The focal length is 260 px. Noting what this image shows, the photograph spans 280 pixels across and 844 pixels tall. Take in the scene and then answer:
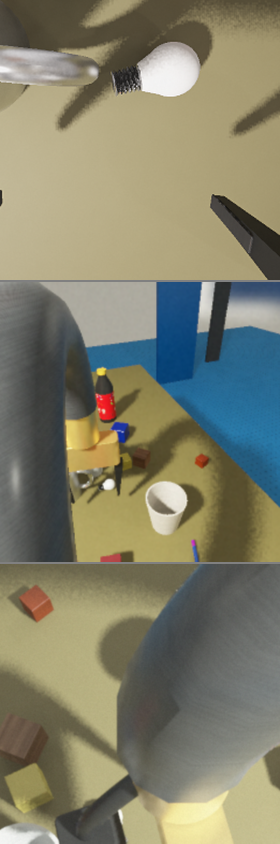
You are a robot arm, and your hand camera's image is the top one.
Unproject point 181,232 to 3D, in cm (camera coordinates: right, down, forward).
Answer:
(2.6, 6.0, 18.4)

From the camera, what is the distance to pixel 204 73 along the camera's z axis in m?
0.157

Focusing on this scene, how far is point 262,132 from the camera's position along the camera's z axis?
17.4 centimetres

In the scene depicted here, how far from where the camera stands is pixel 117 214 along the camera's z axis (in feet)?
0.566

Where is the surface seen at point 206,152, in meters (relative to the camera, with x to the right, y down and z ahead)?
(0.039, 0.007, 0.171)

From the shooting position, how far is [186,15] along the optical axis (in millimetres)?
147

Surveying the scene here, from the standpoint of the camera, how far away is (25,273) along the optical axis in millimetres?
173

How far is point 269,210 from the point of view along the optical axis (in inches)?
7.46

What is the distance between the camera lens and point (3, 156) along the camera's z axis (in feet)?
0.488

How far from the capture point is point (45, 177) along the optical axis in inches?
6.19

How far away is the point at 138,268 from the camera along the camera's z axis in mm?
186

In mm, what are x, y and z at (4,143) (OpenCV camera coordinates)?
(-81, 2, 147)
